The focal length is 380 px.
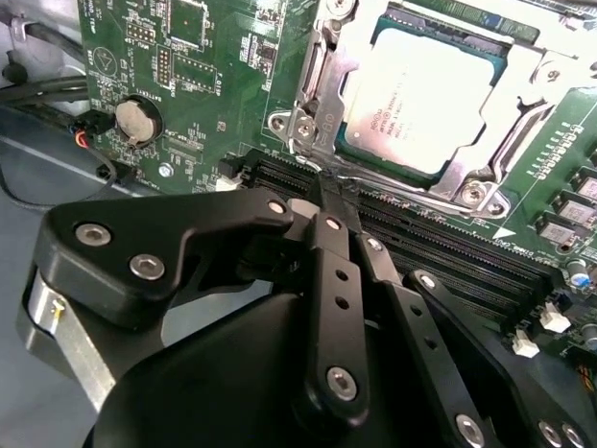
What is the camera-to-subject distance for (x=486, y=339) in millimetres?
100

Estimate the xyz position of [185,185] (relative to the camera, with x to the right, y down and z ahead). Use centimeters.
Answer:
(-5.8, -2.0, 19.7)

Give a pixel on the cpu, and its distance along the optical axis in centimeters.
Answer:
(417, 102), 12.9 centimeters

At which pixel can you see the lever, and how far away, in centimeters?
(397, 185), 15.5 centimeters

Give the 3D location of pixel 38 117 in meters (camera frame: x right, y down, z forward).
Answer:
(-0.153, -0.063, 0.222)

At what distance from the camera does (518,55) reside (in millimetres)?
114

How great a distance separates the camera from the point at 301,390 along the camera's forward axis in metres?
0.061

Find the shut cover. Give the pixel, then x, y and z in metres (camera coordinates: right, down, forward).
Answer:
(325,53), at (0.010, -0.059, 0.132)

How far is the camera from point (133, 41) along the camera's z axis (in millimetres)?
159

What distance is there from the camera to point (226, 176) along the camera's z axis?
16.4 cm

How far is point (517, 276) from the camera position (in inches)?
6.36

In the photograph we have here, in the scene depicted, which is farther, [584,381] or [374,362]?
[584,381]

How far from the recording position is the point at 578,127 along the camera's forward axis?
0.408 ft

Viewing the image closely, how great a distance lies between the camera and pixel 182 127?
0.577 ft

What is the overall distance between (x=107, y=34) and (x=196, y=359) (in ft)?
0.513

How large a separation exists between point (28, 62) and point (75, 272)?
0.656ft

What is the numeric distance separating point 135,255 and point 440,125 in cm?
10.8

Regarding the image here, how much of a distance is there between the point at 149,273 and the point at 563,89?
130 millimetres

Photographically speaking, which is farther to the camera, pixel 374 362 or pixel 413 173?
pixel 413 173

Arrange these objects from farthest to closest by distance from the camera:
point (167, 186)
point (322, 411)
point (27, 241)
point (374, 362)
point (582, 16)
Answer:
1. point (167, 186)
2. point (27, 241)
3. point (582, 16)
4. point (374, 362)
5. point (322, 411)
